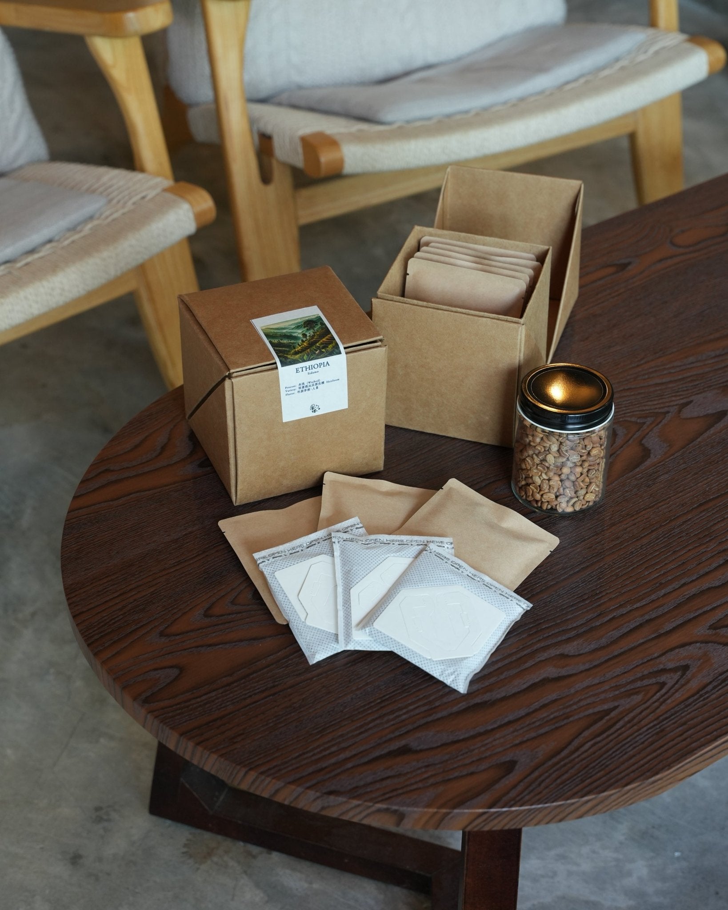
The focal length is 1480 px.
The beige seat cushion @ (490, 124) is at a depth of 70.5 inches.
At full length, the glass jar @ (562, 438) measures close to 4.3 inches.
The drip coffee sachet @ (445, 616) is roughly 4.0 inches across.
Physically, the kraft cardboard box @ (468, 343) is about 8.7 inches in length.
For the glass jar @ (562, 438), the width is 2.7 inches.
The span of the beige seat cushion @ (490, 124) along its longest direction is 24.8 inches.
